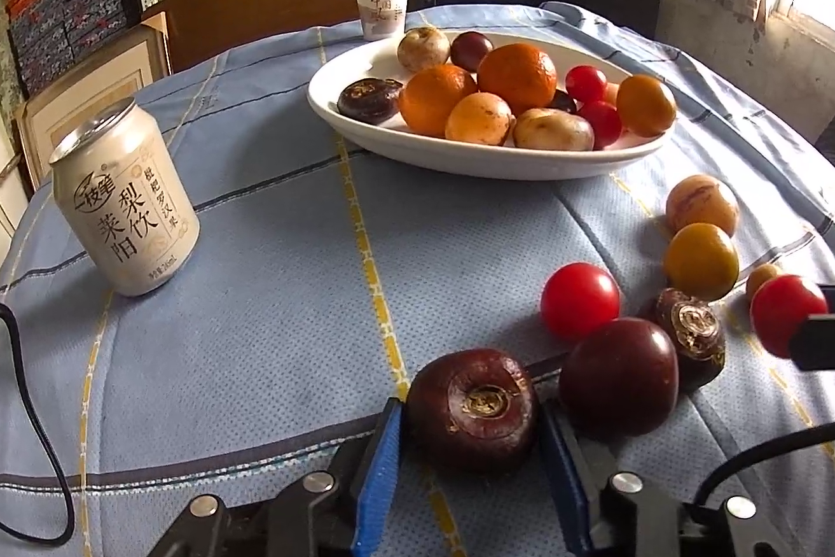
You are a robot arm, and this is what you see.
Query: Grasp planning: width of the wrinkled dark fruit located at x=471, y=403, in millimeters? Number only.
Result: 38
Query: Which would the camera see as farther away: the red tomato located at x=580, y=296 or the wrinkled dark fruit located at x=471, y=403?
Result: red tomato
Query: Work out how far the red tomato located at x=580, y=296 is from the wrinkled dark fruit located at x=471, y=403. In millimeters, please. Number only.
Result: 56
